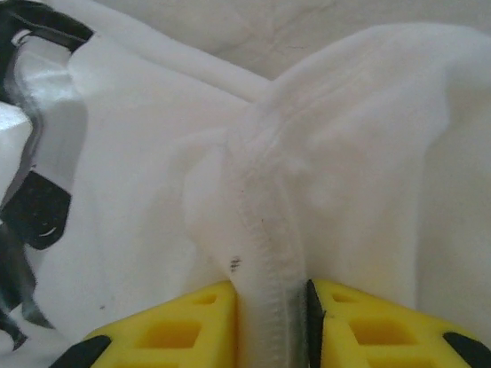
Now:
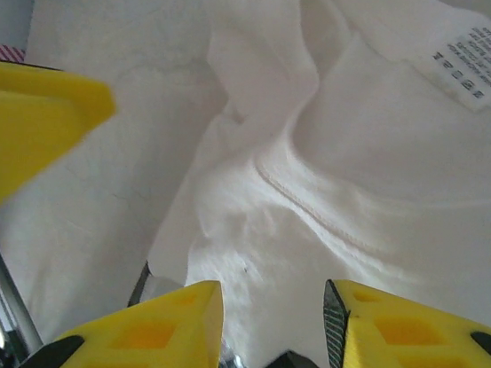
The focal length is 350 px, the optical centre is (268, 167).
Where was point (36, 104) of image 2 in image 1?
moved
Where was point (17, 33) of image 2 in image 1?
out of view
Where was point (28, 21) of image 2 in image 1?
out of view
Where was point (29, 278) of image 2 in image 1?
out of view
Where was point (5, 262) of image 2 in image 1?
out of view
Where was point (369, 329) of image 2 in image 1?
on the gripper
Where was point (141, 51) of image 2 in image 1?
hidden
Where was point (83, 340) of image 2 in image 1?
on the gripper
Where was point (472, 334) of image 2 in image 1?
on the gripper
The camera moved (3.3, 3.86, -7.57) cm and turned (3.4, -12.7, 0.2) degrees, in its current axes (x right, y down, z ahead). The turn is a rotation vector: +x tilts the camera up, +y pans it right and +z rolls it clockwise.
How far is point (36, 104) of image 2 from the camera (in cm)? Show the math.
Match in image 1: it moved, so can't triangulate
Depth ≈ 10.8 cm
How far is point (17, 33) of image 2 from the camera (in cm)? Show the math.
Match in image 1: out of view, so can't triangulate
Depth ≈ 54.6 cm
